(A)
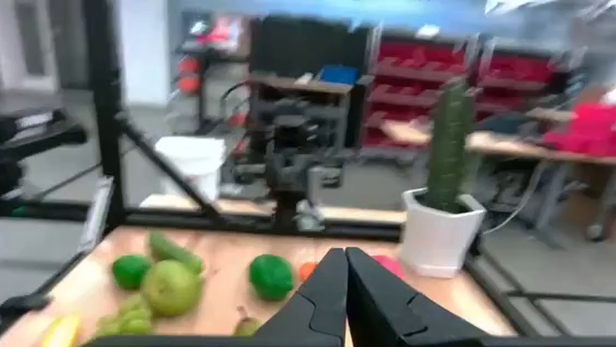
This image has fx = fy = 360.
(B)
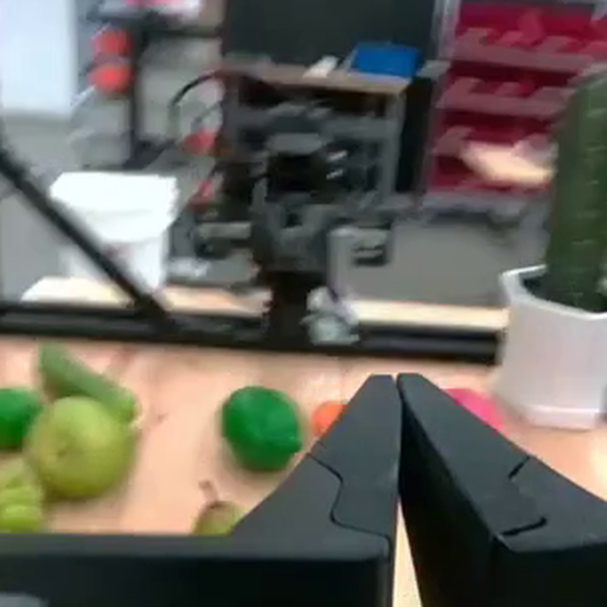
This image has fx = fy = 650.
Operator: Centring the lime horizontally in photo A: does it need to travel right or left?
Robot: Right
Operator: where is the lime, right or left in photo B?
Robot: Left
